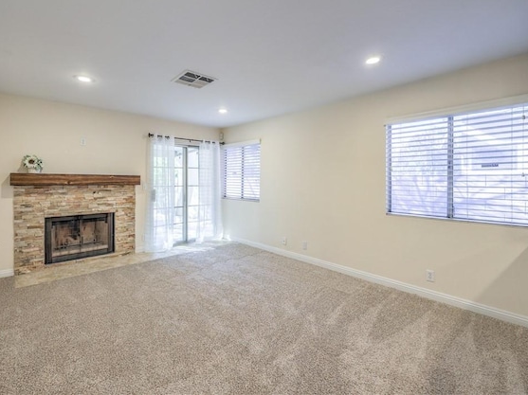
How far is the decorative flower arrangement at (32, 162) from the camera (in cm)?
379.9
